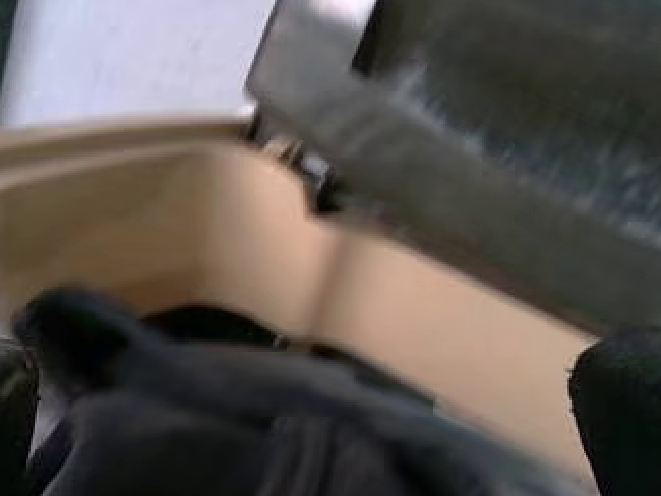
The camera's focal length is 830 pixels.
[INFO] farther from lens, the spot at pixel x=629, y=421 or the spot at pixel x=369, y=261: the spot at pixel x=369, y=261
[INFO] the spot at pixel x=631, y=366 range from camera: 0.09 m
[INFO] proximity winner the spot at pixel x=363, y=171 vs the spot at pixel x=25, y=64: the spot at pixel x=363, y=171
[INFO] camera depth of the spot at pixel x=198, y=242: 0.46 m
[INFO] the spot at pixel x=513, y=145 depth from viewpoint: 0.43 m
